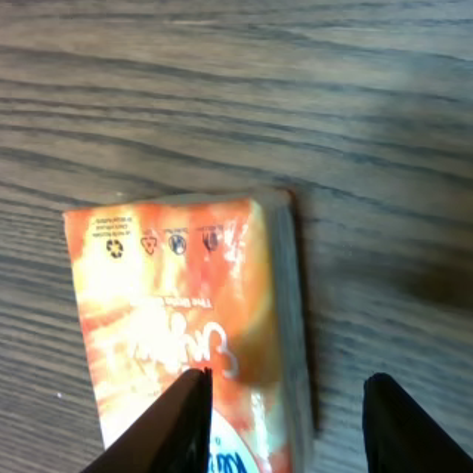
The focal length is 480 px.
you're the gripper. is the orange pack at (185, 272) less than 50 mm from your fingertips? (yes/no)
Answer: yes
